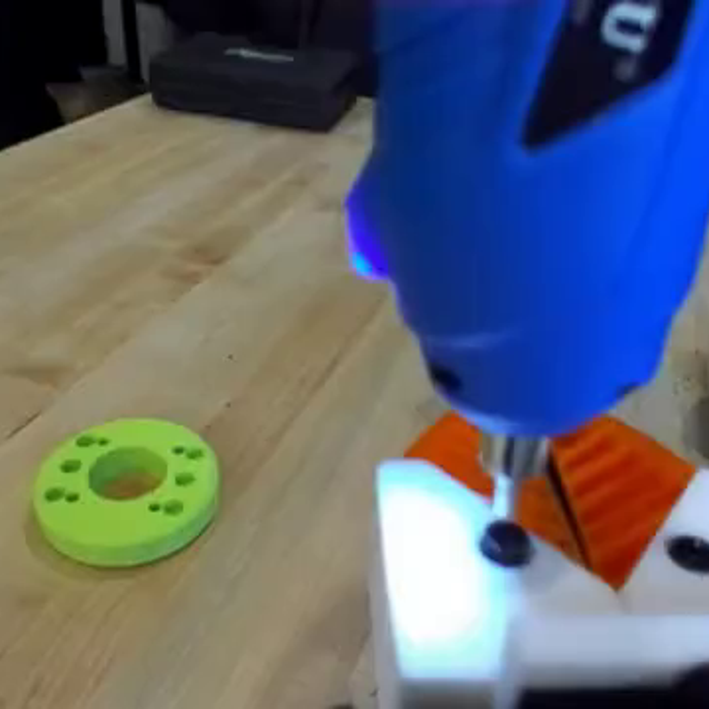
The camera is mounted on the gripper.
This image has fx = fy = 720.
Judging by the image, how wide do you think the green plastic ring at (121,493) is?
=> 8.9 centimetres
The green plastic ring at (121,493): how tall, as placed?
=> 2.1 centimetres
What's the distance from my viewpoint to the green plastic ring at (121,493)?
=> 37.3 centimetres
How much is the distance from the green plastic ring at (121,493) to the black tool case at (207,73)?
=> 63.9 centimetres
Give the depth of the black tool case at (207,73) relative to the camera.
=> 85.8 centimetres
